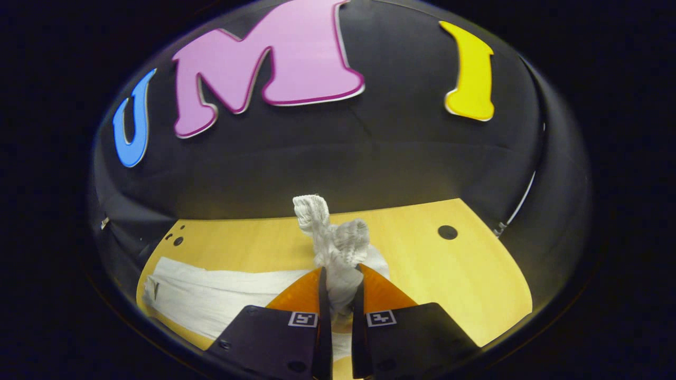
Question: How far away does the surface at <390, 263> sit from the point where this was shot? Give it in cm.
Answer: That's 31.8 cm.

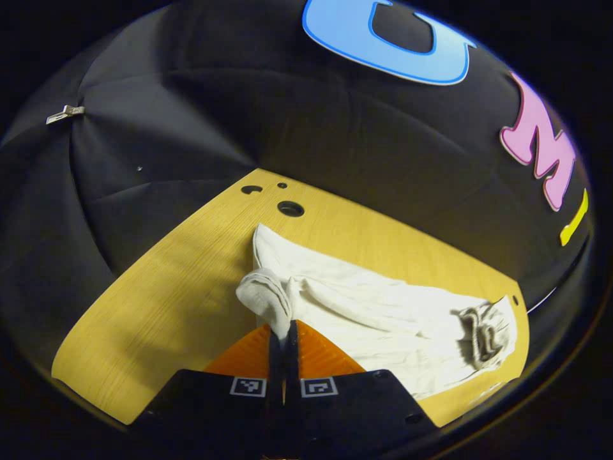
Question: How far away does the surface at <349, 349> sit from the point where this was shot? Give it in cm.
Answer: That's 18.8 cm.

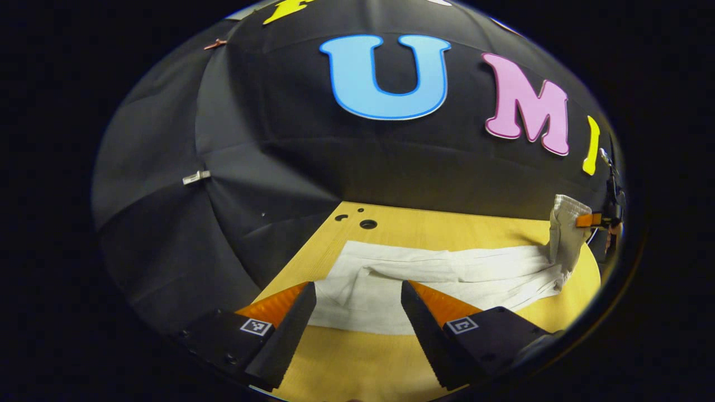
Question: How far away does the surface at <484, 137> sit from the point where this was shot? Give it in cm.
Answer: That's 35.4 cm.

